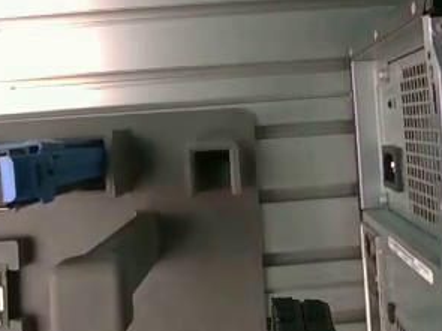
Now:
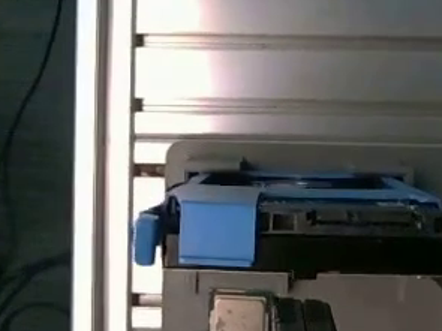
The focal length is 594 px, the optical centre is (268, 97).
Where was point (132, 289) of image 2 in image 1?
out of view
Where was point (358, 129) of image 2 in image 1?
[90, 102]
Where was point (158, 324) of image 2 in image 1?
out of view
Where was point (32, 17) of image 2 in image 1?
out of view
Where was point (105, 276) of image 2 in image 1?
out of view
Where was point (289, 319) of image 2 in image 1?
on the gripper
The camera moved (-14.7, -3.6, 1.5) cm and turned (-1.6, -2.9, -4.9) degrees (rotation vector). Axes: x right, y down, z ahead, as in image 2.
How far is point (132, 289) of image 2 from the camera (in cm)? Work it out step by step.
In image 1: out of view, so can't triangulate
Depth by eye ≈ 36.3 cm
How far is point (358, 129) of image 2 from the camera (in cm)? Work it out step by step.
In image 1: (90, 102)
Lens distortion: small
Without the rotation = (90, 102) rotated by (1.6, 2.9, 4.9) degrees = (123, 72)
Disparity in x = 123 − 358 = -235 px
Pixels from centre = 123 − 268 = -145 px
Depth = (focal length × move right − pixels from centre × move ahead) / disparity = (594 × (-14.7) − (-145) × 1.5) / (-235) = (-8731.8 − (-217.5)) / (-235) = -8514.3 / (-235) = 36.2 cm
